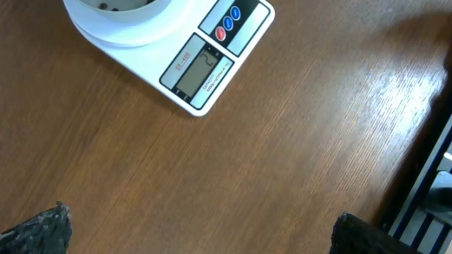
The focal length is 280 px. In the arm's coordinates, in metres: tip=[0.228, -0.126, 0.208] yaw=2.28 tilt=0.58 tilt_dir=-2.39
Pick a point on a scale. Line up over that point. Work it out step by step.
Scale: pixel (185, 48)
Spot straight below the gripper: (210, 181)
Error right in the picture ≈ -0.028 m
Error up in the picture ≈ 0.143 m
Picture right, in the arm's axes = (cos(yaw), sin(yaw)) = (cos(2.28), sin(2.28)) = (-0.651, 0.759)
Picture up, in the arm's axes = (-sin(yaw), cos(yaw)) = (-0.759, -0.651)
Move = error right · picture right + error up · picture up = -0.028 · (-0.651, 0.759) + 0.143 · (-0.759, -0.651) = (-0.090, -0.114) m
Goal = tip + move = (0.228, -0.126) + (-0.090, -0.114) = (0.138, -0.240) m
Length of the move = √((-0.090)² + (-0.114)²) = 0.145 m
Already lined up (within 0.02 m)? 0.145 ≥ 0.02, so no
